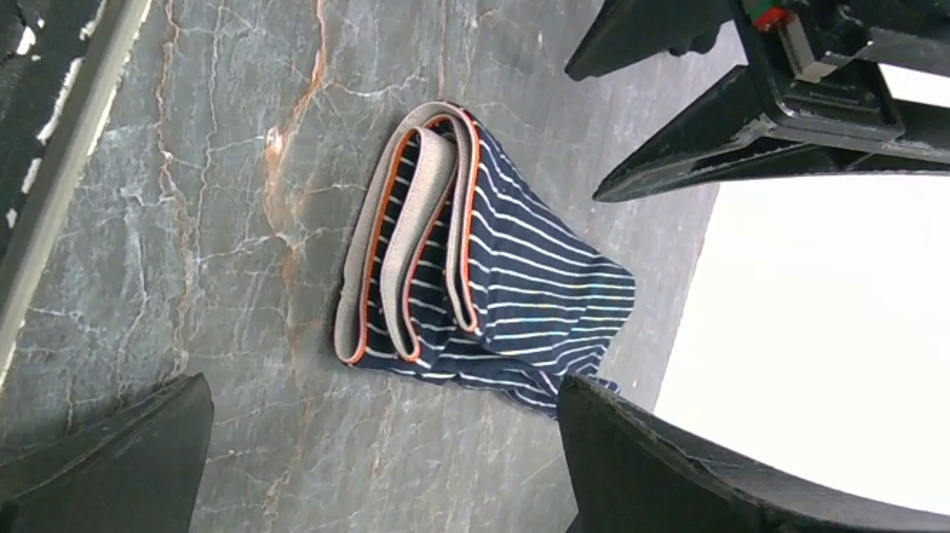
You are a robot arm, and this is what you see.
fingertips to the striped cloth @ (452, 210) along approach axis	52 mm
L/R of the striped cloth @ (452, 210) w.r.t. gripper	right
